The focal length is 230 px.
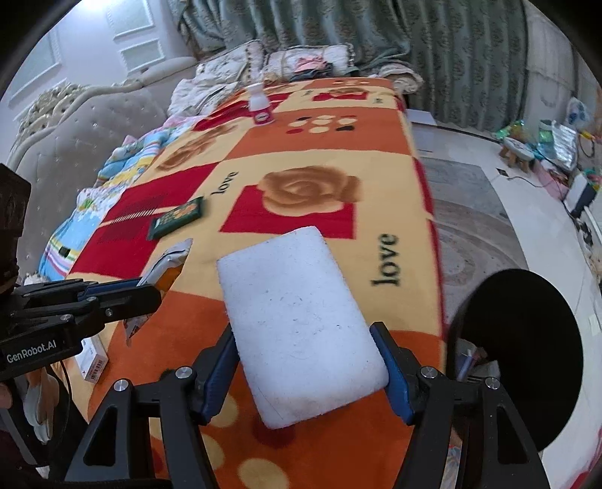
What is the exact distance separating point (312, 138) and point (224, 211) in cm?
21.2

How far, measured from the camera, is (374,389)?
0.08 meters

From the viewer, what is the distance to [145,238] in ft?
0.96

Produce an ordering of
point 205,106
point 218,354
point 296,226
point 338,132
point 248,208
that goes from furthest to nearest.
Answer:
1. point 205,106
2. point 338,132
3. point 248,208
4. point 296,226
5. point 218,354

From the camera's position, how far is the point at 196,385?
6.7 cm

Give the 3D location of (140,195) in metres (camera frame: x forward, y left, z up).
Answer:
(0.397, 0.354, 0.157)

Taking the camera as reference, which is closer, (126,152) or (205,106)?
(126,152)

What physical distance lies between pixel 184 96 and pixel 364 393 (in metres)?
2.02

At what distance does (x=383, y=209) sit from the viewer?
23.5 cm

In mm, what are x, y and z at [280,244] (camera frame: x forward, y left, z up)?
(108, 11, 11)

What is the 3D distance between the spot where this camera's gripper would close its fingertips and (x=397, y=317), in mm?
81

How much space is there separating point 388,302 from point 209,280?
169 millimetres

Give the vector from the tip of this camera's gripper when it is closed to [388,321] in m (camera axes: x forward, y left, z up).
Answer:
(0.038, -0.065, -0.004)

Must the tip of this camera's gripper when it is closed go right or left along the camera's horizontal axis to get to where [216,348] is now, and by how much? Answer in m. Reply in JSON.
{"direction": "left", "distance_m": 0.036}

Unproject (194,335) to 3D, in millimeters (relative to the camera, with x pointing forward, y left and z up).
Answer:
(187, 97, -61)

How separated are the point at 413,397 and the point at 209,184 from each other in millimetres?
377

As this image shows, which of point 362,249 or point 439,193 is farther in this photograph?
point 439,193

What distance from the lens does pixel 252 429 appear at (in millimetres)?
135

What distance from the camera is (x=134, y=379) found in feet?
0.55

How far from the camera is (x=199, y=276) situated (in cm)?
22.7

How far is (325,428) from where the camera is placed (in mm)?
130

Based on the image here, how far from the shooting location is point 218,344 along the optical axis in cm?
9.0

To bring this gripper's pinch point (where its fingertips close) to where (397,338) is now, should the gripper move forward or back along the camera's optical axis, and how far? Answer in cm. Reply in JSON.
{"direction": "forward", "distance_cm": 2.9}

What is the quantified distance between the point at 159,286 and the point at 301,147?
1.054 ft

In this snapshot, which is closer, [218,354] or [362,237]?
[218,354]

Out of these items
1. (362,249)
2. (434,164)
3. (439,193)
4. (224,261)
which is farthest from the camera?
(434,164)

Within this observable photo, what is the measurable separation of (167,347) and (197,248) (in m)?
0.12
